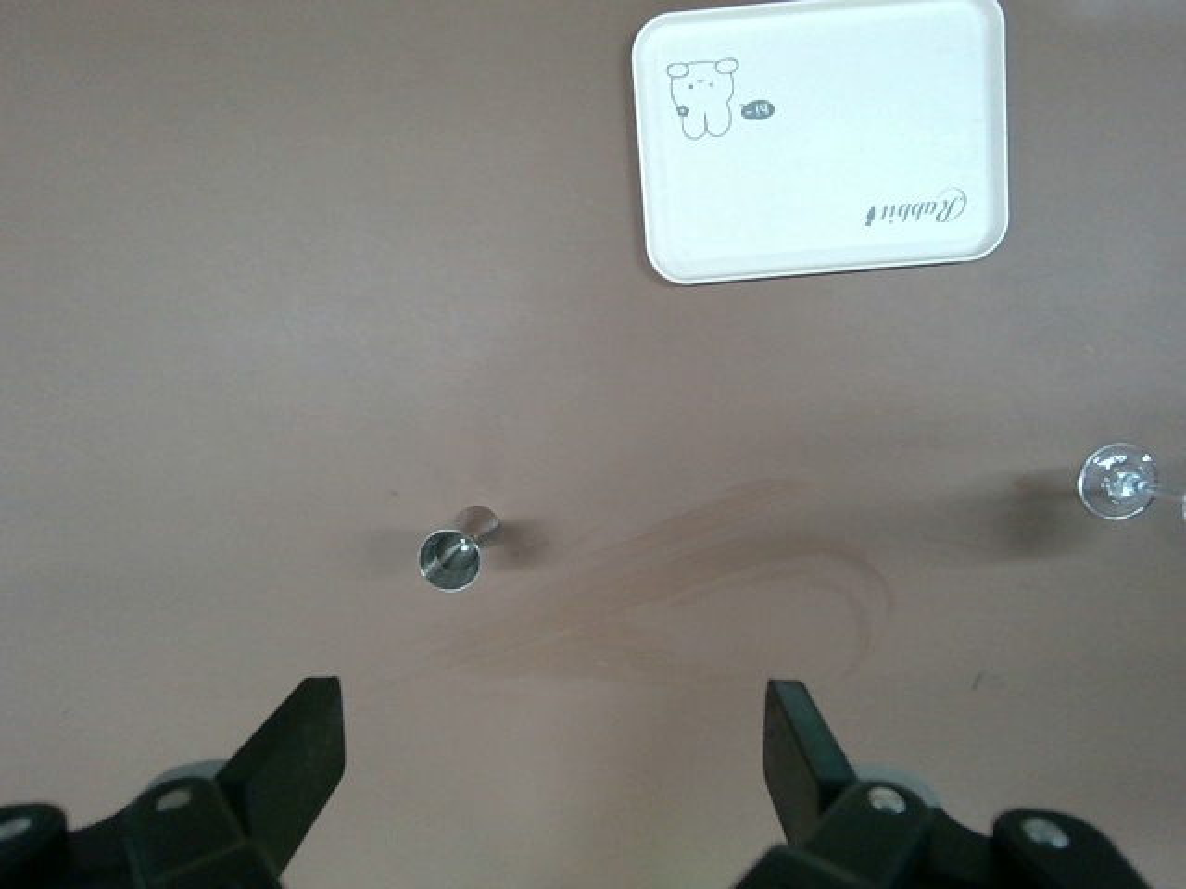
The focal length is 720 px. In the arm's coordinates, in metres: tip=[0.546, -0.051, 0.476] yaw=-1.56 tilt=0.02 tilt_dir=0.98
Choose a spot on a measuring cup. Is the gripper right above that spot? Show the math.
Measuring cup: at (449, 552)
Spot straight below the gripper: (595, 479)
Offset right in the picture ~ -0.111 m
Offset up in the picture ~ -0.043 m
Picture right, in the arm's axes = (cos(yaw), sin(yaw)) = (cos(-1.56), sin(-1.56)) = (0.011, -1.000)
Picture up, in the arm's axes = (-sin(yaw), cos(yaw)) = (1.000, 0.011)
Move = offset right * picture right + offset up * picture up = -0.111 * (0.011, -1.000) + (-0.043) * (1.000, 0.011) = (-0.044, 0.111) m
Goal = tip + move = (0.546, -0.051) + (-0.044, 0.111) = (0.502, 0.060) m
Distance to move = sqrt((-0.044)**2 + 0.111**2) = 0.119 m
Lined up (within 0.02 m)? 0.119 >= 0.02, so no
